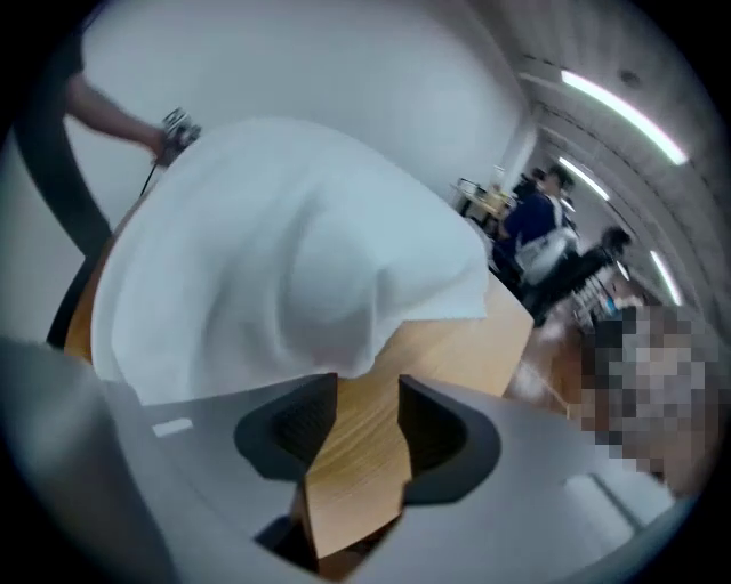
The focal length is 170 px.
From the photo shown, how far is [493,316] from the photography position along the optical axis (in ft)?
0.902

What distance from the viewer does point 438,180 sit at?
78.81 inches

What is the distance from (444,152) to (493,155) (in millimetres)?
1535

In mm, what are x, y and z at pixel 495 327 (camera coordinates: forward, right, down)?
(257, 228, 63)

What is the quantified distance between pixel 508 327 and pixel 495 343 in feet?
0.229

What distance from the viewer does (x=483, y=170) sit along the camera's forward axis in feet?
7.606

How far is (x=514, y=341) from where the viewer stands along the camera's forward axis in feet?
0.808

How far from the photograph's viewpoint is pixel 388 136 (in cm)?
123.0

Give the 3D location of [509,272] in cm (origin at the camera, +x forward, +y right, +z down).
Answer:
(91.4, 93.1, -12.9)

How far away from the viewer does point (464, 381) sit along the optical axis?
0.608ft

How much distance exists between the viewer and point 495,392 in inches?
7.10

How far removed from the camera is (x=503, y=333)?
253 millimetres

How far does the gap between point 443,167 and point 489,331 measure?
8.129 feet
